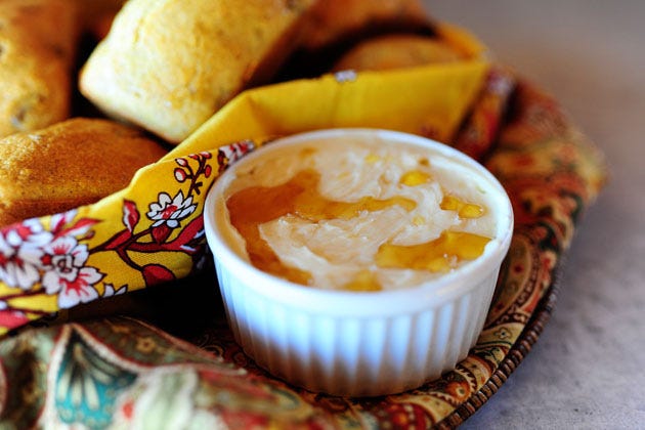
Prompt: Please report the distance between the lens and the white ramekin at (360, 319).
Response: 29.2 centimeters

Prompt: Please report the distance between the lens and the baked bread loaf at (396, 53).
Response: 41.3 centimeters

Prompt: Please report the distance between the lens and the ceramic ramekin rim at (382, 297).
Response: 28.7 centimeters

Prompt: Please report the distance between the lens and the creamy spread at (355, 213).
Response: 32.4 centimeters

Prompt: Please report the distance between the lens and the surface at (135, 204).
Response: 31.0 centimeters

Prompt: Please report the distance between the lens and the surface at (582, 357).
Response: 34.7 centimeters

